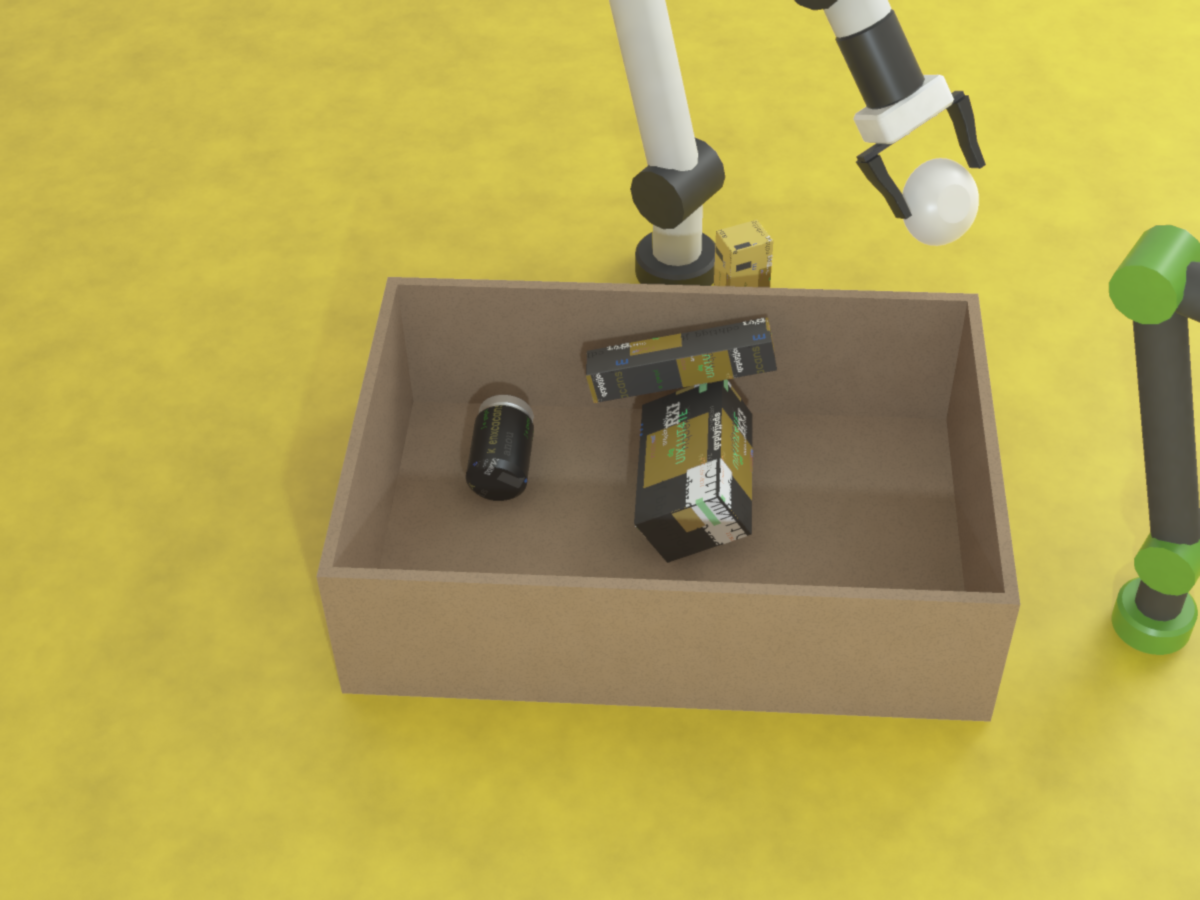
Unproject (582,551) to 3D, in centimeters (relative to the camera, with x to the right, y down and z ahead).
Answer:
(-1.8, 10.2, 169.0)

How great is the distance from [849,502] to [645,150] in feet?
1.496

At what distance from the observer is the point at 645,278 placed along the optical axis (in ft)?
6.417

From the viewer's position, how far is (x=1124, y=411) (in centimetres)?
181.7

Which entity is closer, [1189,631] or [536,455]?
[1189,631]

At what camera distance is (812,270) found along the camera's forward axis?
1990 mm

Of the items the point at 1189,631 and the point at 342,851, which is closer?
the point at 342,851

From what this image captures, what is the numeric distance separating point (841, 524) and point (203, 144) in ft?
3.329

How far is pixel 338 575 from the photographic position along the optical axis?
1457 mm

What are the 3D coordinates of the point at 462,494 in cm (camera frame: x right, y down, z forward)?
(-14.2, 4.6, 174.7)

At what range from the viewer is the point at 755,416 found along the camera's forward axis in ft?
5.965

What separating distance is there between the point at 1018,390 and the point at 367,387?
28.18 inches

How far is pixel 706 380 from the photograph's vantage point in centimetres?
170.6

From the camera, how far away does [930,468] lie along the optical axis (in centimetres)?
176.0

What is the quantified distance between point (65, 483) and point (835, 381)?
81.7cm

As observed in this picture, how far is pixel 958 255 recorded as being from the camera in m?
2.004

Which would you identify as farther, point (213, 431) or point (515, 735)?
point (213, 431)
